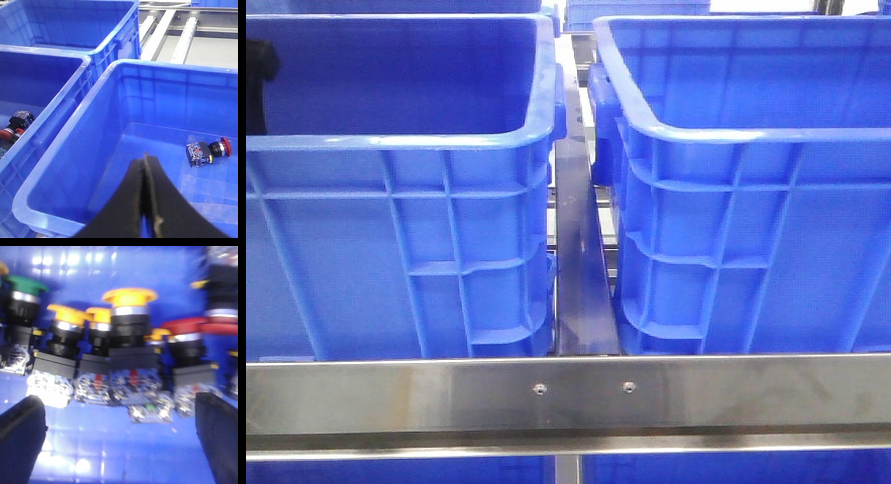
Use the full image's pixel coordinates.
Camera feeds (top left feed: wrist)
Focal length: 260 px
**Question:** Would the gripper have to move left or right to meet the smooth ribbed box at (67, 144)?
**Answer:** Left

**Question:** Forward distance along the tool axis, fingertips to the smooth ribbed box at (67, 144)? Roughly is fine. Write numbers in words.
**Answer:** Two hundred fourteen millimetres

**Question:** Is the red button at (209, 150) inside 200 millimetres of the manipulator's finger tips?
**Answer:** No

